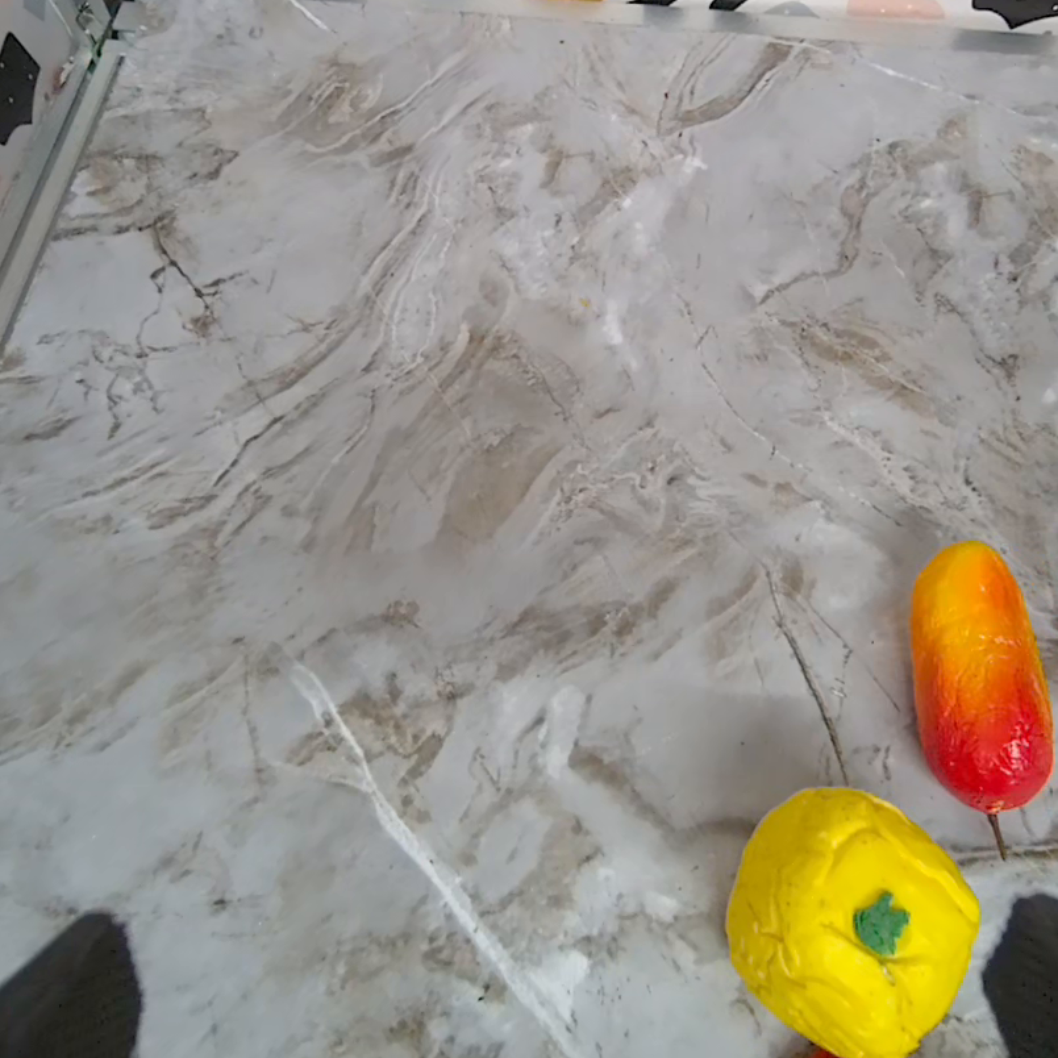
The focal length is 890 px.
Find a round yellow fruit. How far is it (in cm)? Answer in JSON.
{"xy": [856, 913], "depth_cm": 23.4}
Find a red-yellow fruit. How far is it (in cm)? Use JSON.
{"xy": [978, 694], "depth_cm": 29.3}
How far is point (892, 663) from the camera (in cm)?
32.9
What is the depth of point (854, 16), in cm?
50.6
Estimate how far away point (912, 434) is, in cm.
37.1
